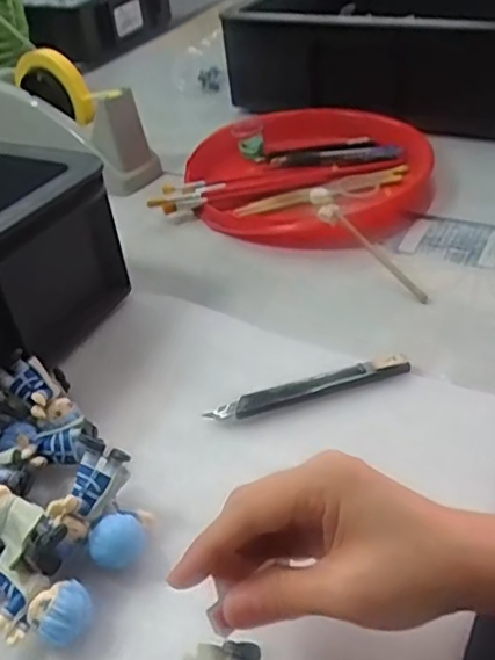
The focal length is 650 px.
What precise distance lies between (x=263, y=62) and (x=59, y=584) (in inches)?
27.63

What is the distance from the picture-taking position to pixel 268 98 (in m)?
0.869

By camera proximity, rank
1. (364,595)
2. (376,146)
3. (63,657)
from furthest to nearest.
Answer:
(376,146)
(63,657)
(364,595)

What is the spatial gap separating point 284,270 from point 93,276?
6.53 inches

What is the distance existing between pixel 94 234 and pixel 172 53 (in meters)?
0.579

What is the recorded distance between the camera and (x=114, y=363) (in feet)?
1.629

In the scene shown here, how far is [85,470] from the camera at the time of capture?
13.82 inches

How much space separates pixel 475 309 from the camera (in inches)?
19.93

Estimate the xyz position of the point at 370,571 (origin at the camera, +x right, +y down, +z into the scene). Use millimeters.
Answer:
(46, 90, 243)

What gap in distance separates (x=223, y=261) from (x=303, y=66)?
1.113 ft

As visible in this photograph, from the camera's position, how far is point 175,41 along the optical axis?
966 millimetres

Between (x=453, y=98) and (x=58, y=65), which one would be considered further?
(x=453, y=98)

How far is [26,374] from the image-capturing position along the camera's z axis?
1.365ft

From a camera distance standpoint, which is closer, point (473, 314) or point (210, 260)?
point (473, 314)

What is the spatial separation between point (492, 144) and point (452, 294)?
324 millimetres

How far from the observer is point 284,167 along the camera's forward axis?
2.291 feet

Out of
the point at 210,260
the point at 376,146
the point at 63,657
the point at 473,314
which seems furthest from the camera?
the point at 376,146

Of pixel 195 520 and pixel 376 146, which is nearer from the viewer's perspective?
pixel 195 520

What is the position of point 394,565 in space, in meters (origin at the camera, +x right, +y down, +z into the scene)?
(0.055, 0.088, 0.243)

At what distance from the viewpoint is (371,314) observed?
535mm

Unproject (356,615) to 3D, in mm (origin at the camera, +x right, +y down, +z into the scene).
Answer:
(41, 106, 244)

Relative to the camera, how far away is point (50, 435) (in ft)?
1.324

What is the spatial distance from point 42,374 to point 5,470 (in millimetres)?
75
